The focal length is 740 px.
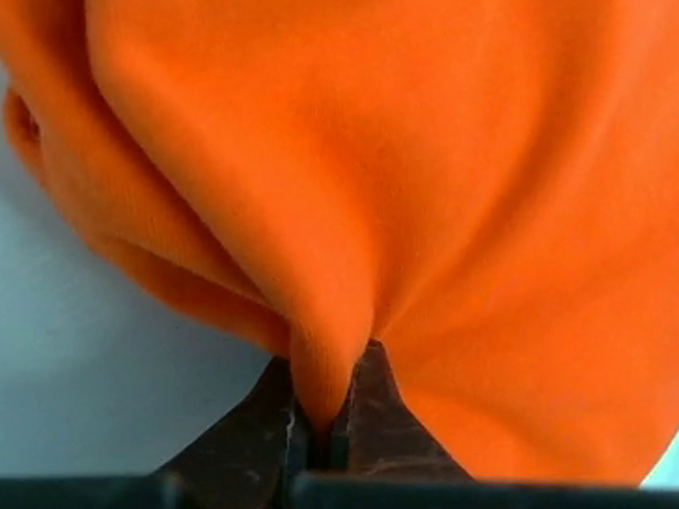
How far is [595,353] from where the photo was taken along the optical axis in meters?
0.18

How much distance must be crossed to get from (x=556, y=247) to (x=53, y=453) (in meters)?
0.11

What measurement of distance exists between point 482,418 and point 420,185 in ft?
0.21

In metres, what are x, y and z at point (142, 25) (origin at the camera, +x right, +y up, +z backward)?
(-0.026, 0.030, -0.098)

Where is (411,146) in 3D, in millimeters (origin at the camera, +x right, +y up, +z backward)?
(13, 19, -131)

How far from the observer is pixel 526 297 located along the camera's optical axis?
0.17m

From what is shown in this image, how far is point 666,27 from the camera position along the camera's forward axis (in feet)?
0.58

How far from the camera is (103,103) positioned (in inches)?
3.98

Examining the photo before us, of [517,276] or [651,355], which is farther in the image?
[651,355]

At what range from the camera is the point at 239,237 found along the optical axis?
4.18 inches

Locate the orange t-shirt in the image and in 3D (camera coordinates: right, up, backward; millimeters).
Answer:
(489, 120), at (30, 27, -145)

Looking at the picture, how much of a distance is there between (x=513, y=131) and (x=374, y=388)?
67mm

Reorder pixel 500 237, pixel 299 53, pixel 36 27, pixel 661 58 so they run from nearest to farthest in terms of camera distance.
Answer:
pixel 36 27
pixel 299 53
pixel 500 237
pixel 661 58

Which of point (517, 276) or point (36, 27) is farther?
point (517, 276)

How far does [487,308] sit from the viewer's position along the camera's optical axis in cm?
16.3

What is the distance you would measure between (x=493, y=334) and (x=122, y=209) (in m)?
0.09

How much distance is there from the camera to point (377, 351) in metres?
0.13

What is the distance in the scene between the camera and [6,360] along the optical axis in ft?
0.37
